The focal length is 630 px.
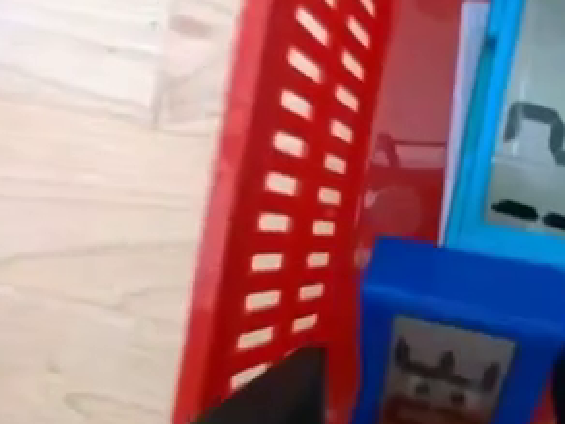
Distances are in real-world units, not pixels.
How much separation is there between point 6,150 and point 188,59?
0.179 feet

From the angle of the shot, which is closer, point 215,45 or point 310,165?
point 310,165

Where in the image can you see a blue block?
(453,376)

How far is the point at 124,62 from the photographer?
168 millimetres

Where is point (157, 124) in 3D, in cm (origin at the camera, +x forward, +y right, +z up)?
(16.5, -3.0, 2.1)

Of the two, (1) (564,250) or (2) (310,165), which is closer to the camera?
(1) (564,250)

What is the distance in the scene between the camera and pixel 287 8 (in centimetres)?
10.5

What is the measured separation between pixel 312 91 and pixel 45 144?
0.085 metres

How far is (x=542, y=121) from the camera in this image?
105mm

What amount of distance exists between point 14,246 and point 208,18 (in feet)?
0.256

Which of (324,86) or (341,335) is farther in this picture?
(341,335)

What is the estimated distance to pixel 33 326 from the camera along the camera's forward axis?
6.80 inches

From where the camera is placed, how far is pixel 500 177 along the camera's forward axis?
0.351 feet

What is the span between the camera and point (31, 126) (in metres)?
0.175

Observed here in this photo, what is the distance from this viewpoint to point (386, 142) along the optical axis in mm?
149

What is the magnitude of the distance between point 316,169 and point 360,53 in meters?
0.030

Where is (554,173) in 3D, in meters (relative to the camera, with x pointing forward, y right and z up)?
(0.105, 0.048, 0.007)

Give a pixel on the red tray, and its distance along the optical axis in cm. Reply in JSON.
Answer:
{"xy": [266, 202], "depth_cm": 11.0}

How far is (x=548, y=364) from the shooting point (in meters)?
0.093
